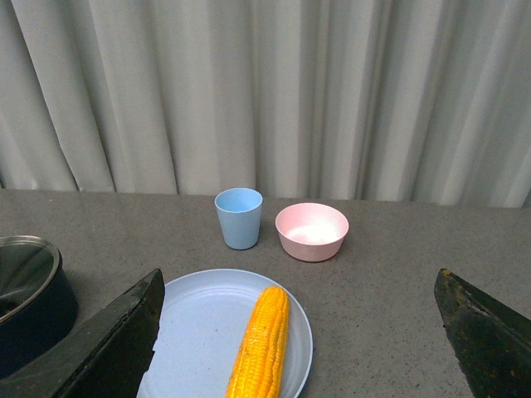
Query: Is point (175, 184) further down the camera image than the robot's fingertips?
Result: No.
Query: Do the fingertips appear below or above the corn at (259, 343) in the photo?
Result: Above.
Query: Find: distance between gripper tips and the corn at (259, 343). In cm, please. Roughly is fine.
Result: Roughly 27 cm.
